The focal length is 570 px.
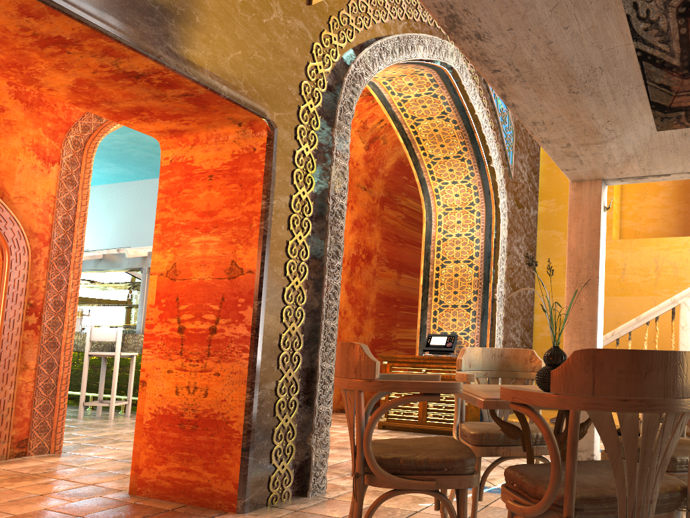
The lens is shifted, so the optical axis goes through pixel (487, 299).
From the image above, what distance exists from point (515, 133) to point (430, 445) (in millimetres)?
6896

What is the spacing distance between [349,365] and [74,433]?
624cm

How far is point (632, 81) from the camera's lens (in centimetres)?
296

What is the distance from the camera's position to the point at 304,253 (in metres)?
4.39

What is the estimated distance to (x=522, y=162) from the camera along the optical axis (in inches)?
365

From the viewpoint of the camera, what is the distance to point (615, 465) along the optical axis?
2.00 meters

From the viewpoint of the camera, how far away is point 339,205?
4662 millimetres

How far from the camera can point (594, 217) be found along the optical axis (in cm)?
434

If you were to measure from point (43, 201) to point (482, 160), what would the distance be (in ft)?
16.1

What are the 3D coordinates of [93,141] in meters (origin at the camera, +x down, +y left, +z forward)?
(-1.66, 4.11, 6.01)

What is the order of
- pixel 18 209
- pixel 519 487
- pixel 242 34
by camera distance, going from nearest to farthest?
pixel 519 487 → pixel 242 34 → pixel 18 209

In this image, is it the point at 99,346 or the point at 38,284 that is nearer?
the point at 38,284

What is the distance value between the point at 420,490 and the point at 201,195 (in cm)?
302

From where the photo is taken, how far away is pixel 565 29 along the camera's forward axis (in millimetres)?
2385

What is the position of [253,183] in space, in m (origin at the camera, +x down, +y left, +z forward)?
(-0.84, 1.66, 4.11)

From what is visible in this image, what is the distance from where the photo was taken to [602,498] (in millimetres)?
2003

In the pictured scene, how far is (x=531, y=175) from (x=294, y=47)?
590cm

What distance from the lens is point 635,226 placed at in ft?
33.3

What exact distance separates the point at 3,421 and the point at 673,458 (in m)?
5.93

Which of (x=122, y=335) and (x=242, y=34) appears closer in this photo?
(x=242, y=34)

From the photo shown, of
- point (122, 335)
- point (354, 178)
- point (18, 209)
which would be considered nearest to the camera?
point (18, 209)

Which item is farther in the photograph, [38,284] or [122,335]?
[122,335]

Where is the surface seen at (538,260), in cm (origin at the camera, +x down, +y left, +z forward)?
(-70, -95, 1000)
